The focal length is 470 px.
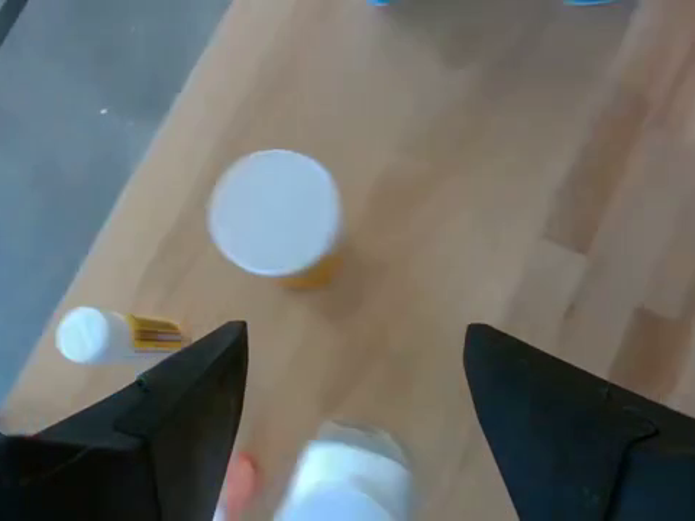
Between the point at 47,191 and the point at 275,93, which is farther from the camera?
the point at 47,191

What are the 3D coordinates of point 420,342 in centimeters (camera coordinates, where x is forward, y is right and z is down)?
(33.2, 5.1, 5.7)

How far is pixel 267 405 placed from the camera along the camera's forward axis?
231mm

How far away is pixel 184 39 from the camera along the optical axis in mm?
1384

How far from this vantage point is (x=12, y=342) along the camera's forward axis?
4.090 feet

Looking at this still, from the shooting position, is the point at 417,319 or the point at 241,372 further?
the point at 417,319

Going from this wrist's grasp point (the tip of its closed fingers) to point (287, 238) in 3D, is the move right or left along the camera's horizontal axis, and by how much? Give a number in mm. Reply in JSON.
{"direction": "left", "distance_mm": 25}

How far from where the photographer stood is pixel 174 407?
2.54 inches

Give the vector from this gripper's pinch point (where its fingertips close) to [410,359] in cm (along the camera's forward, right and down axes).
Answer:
(22.6, 4.0, 5.1)

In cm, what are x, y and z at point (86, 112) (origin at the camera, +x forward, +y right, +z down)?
(136.1, -78.5, -44.5)

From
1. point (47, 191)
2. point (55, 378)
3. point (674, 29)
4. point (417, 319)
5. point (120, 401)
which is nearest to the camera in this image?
point (120, 401)

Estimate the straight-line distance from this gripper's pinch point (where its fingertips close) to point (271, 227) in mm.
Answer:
65

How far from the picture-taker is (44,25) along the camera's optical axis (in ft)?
4.688

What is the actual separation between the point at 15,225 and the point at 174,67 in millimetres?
657

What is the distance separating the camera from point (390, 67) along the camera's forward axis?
10.57 inches

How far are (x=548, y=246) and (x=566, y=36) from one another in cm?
17.9

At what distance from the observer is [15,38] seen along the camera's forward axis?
1.426 meters

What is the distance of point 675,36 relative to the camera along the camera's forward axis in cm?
39.0

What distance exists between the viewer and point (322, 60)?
268 mm

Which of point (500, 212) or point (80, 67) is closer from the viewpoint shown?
point (500, 212)

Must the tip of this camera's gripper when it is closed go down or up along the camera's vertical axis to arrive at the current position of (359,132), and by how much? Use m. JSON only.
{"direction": "up", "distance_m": 0.091}

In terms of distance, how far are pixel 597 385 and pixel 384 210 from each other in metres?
0.204

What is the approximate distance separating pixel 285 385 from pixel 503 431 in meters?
0.163

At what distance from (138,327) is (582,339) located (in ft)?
1.013

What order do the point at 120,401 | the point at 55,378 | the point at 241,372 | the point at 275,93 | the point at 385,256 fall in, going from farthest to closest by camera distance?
the point at 385,256
the point at 275,93
the point at 55,378
the point at 241,372
the point at 120,401

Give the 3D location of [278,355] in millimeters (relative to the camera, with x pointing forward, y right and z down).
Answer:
(238, -36, 49)

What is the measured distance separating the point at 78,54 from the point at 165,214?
1509mm
